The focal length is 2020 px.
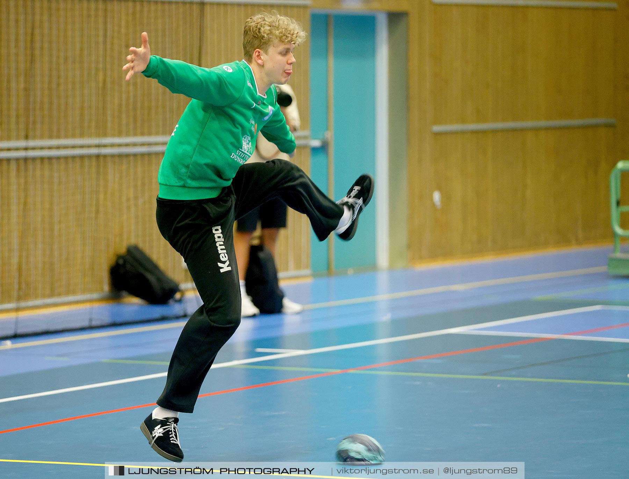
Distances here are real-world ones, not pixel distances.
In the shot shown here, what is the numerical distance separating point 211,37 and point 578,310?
5.11 metres

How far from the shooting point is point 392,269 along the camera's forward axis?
23547 mm

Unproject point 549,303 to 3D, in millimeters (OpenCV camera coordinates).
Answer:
(2040, 556, 17484)

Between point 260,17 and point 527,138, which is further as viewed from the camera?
point 527,138

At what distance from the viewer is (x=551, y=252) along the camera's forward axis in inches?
1019

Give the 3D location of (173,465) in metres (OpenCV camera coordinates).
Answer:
(-0.58, 0.93, 8.30)

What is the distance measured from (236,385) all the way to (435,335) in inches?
130

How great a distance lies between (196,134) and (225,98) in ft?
0.88

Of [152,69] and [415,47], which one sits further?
[415,47]

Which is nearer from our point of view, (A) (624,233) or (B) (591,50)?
(A) (624,233)

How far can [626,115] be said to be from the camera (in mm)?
28203

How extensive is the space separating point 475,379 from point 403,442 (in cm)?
268

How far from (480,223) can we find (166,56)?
28.0ft

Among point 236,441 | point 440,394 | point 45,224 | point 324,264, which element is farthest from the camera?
point 324,264

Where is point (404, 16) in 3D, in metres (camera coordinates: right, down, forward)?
(1.04, -2.57, 23.27)

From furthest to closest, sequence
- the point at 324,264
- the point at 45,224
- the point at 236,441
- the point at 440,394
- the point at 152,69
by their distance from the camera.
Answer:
the point at 324,264, the point at 45,224, the point at 440,394, the point at 236,441, the point at 152,69

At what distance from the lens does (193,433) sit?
9.45 meters

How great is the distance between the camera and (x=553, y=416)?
385 inches

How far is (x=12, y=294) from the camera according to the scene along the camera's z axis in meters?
17.2

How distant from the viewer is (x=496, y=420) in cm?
970

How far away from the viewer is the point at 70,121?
695 inches

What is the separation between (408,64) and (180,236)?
49.1 ft

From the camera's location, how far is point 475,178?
24.8m
